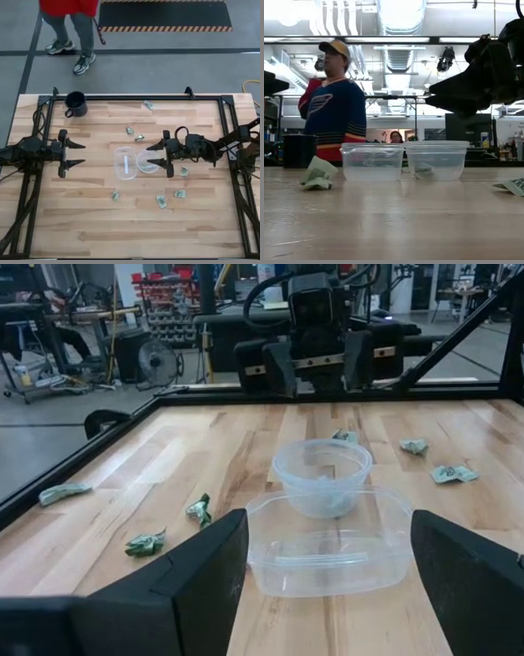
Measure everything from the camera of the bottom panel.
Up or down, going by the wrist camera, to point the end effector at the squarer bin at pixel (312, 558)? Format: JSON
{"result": "down"}
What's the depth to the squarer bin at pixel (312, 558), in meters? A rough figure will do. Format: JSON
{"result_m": 0.30}
